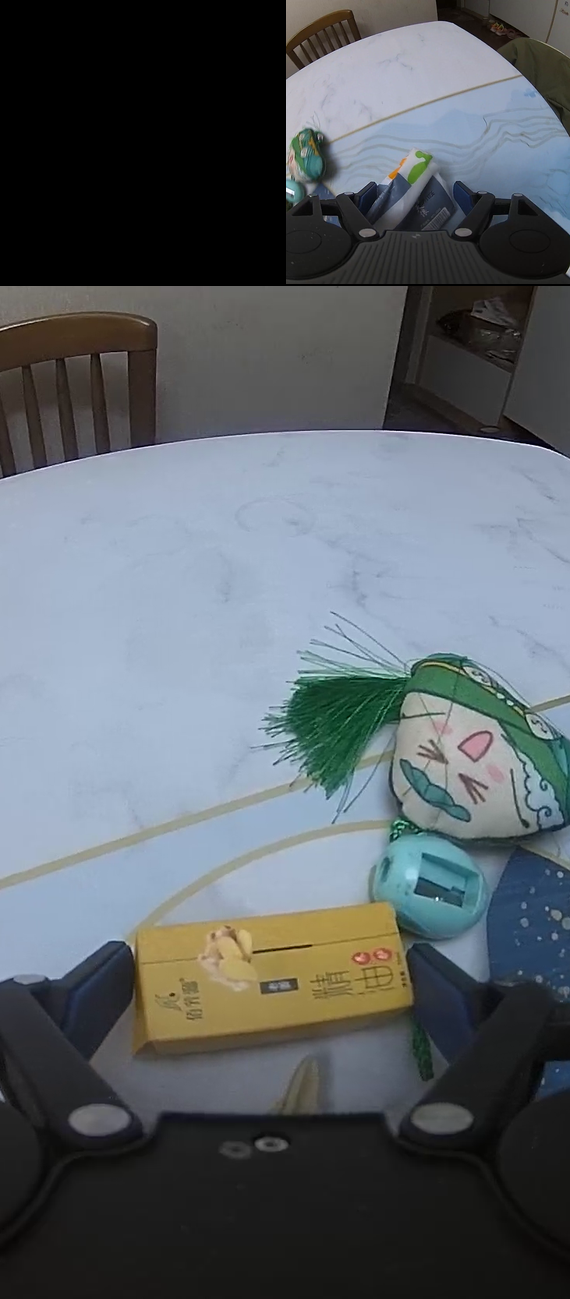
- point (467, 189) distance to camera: 11.5 centimetres
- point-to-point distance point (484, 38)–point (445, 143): 203.1 centimetres
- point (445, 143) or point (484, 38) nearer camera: Point (445, 143)
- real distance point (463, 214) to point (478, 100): 14.9 centimetres
